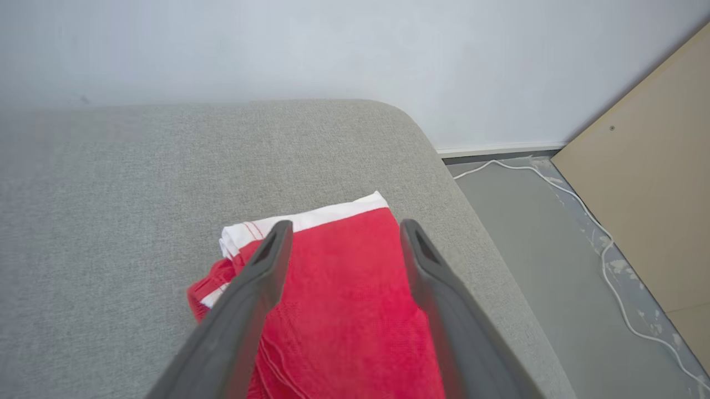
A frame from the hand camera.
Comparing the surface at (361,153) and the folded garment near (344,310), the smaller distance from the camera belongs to the folded garment near (344,310).
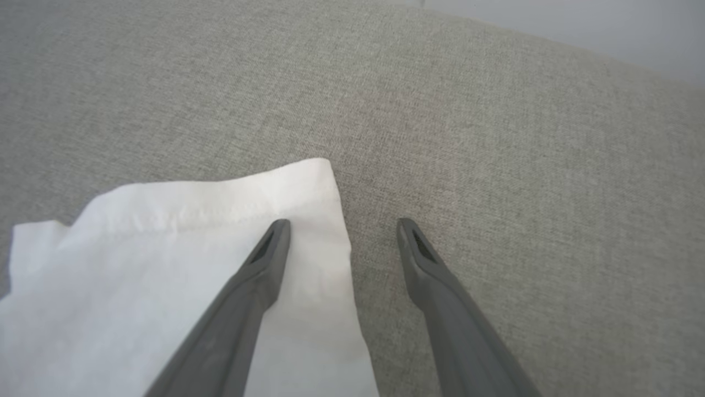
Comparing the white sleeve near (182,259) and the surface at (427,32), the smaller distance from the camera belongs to the white sleeve near (182,259).
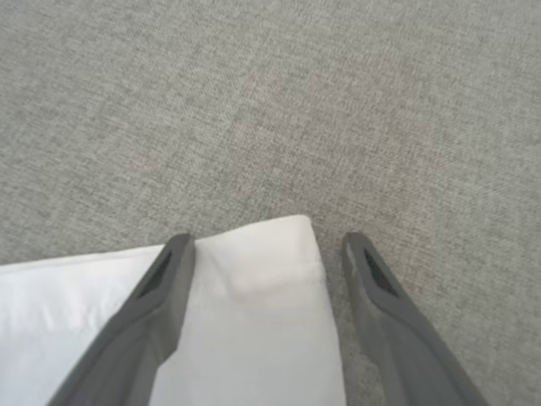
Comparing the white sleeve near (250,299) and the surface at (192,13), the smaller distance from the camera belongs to the white sleeve near (250,299).
